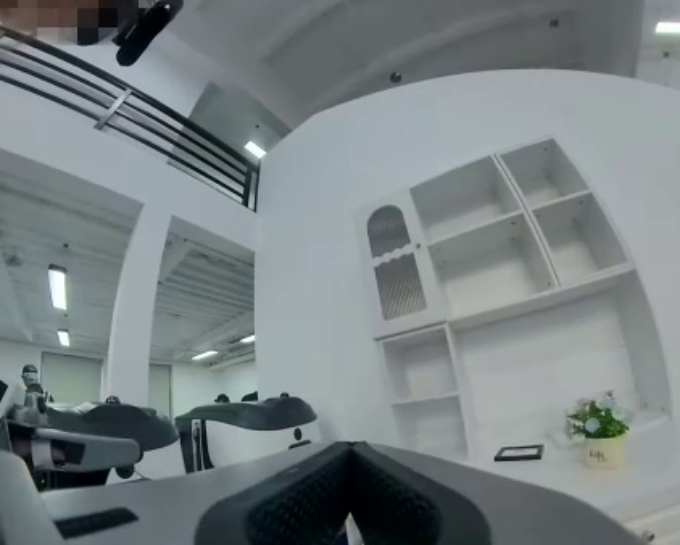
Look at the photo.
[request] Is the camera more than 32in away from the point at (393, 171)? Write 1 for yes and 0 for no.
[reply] 1
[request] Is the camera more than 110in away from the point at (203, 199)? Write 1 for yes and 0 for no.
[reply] 0
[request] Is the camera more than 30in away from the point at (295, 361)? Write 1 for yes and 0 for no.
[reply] 1
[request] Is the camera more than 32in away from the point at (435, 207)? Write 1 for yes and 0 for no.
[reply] 1
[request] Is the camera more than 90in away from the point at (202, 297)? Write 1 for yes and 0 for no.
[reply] 1
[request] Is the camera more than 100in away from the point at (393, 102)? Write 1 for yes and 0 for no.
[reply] 0
